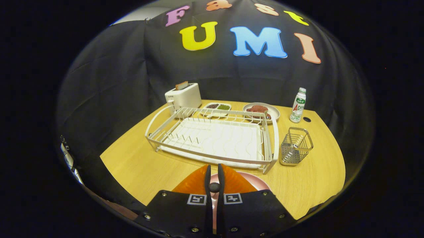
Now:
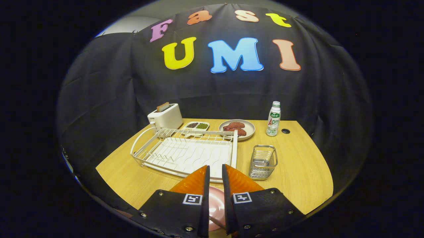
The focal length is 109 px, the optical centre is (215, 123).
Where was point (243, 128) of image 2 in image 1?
[267, 112]
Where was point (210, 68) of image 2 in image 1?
[232, 51]
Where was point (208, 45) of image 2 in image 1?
[231, 29]
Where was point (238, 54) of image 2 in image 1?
[262, 40]
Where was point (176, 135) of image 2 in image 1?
[197, 115]
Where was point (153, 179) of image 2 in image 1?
[171, 166]
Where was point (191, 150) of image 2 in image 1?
[216, 132]
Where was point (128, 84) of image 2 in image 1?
[141, 65]
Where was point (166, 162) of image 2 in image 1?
[188, 145]
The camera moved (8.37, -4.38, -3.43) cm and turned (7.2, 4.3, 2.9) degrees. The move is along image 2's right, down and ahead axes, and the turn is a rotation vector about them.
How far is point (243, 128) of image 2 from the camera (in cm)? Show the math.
In image 1: (267, 112)
Lens distortion: too large to triangulate
Estimated depth ≈ 61.7 cm
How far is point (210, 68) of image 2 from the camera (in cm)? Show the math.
In image 1: (232, 51)
Lens distortion: too large to triangulate
Estimated depth ≈ 65.3 cm
